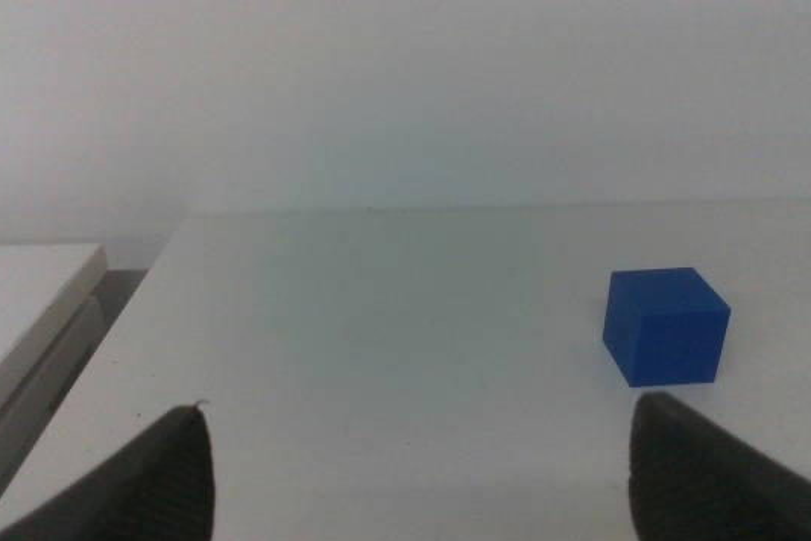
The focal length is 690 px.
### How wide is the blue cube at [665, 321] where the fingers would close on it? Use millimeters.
Approx. 70 mm.

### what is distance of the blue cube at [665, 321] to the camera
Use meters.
Approx. 0.379 m.

